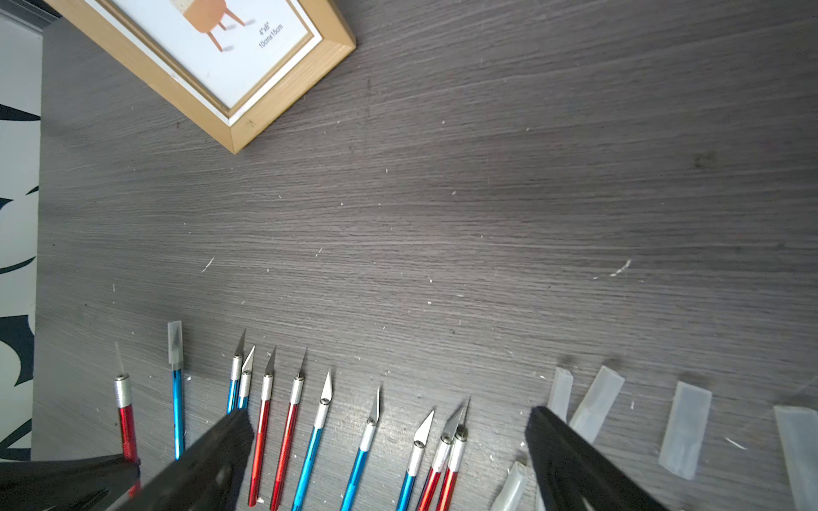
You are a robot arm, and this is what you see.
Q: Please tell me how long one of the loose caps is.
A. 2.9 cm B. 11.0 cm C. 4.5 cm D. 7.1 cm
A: C.
